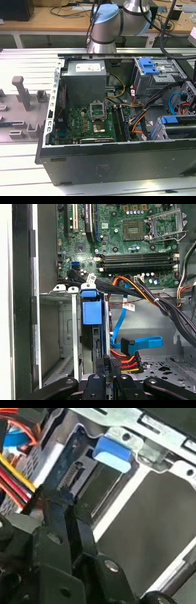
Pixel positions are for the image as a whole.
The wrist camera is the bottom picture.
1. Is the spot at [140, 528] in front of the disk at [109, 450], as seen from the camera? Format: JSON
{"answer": false}
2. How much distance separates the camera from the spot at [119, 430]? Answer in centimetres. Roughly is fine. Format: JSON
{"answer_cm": 17}
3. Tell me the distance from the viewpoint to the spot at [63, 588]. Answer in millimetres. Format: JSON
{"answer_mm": 94}
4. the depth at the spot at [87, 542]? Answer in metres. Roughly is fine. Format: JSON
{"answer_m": 0.14}
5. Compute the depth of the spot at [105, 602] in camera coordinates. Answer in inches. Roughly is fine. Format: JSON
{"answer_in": 4}
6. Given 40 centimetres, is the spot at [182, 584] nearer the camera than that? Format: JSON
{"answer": true}
